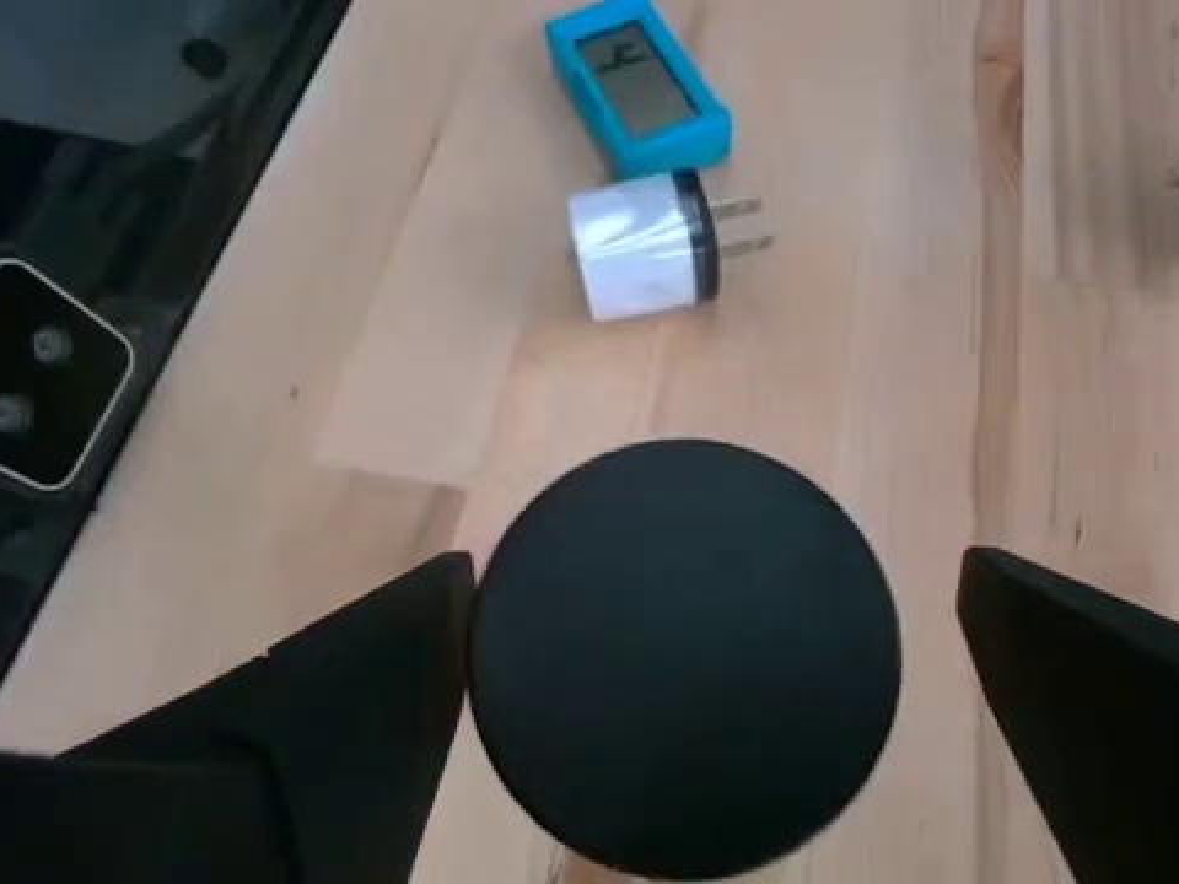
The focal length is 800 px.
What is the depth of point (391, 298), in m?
0.22
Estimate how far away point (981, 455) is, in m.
0.20
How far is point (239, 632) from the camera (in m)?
0.19
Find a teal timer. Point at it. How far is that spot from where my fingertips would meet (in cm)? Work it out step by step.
Where the fingertips would meet: pixel (737, 580), depth ≈ 10.9 cm
Teal timer: pixel (657, 119), depth ≈ 23.1 cm
Ahead = object depth - fingertip depth = 23.1 - 10.9 = 12.2 cm
Right of the fingertips ≈ -1.1 cm
Down from the fingertips ≈ -11.3 cm
Total distance = √(ahead² + right² + down²) = √(12.2² + (-1.1)² + (-11.3)²) = 16.7 cm
